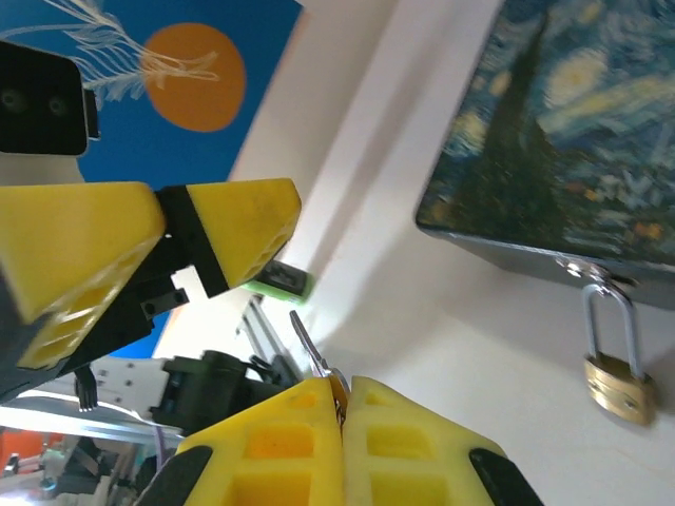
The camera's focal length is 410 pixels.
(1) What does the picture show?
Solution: Yellow robot grippers, one holding a small metal key-like object, near a box with a Starry Night design and a brass padlock hanging from it.
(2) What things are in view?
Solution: Yellow grippers, painted box, padlock, metal key-like object, green-and-black object
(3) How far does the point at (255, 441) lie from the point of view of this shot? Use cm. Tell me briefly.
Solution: From the viewpoint of this photo, the point at (255, 441) is 7.0 centimeters away.
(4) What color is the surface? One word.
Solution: White
